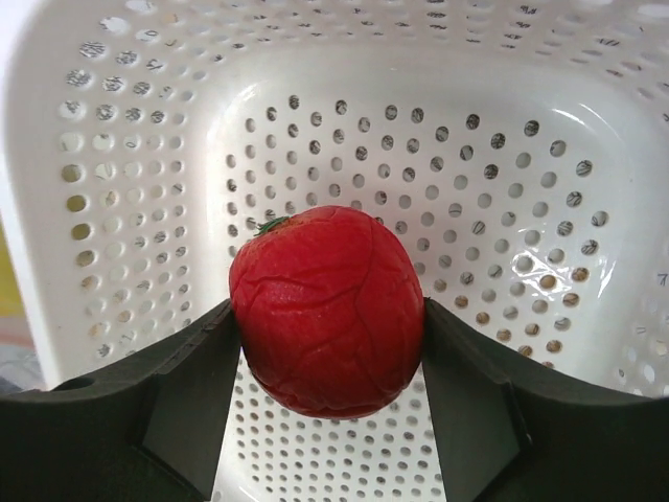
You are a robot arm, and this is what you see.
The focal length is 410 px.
> What depth does the camera see pixel (555, 292) at?
0.171 m.
> By what amount is pixel (553, 99) deeper than pixel (168, 445)?
0.063 m.
> In this image, is pixel (544, 243) over 0.25 m away from the camera? (yes/no)
No.
